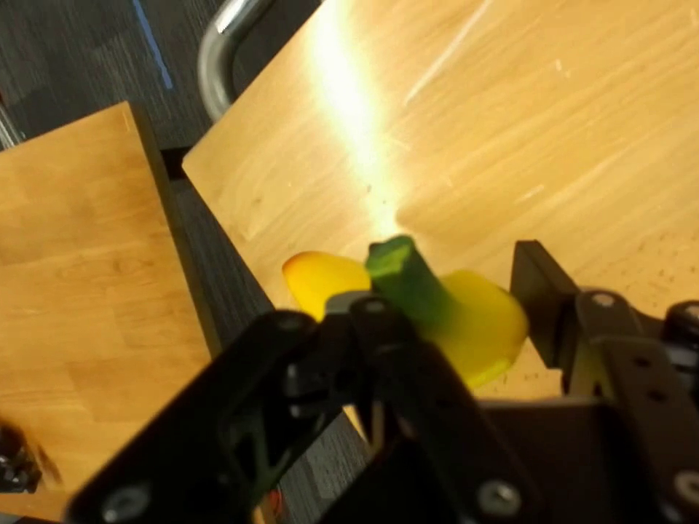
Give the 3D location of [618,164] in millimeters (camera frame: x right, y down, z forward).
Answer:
(129, -47, 249)

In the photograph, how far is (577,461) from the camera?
79 millimetres

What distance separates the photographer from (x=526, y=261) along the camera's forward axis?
0.153 meters

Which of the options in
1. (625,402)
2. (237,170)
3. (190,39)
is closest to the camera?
(625,402)

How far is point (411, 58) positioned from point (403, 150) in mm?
50

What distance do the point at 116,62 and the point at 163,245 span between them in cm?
109.7

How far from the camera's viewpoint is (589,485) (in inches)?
2.95

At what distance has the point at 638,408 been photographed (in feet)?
0.266

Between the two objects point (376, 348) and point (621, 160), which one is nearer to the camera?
point (376, 348)

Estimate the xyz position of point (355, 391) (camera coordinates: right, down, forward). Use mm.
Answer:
(1, 28, 117)

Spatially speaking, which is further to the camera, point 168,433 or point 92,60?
point 92,60

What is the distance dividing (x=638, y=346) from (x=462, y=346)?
0.164 feet

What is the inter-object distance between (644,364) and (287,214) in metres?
0.288

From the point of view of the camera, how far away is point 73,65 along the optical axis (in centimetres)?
161.6

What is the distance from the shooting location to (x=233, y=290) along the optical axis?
1.559 m

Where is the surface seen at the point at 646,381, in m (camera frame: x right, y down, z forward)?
(0.050, 0.020, 0.087)

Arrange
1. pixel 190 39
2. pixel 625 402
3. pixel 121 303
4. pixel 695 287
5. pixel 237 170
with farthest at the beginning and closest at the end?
pixel 190 39, pixel 121 303, pixel 237 170, pixel 695 287, pixel 625 402

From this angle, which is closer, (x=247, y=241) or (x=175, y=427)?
(x=175, y=427)

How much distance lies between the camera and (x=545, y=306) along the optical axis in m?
0.138

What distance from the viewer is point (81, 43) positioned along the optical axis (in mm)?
1576

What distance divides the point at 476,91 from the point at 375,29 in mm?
70

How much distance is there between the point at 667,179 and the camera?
0.783ft

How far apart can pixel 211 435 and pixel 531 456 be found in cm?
5.0
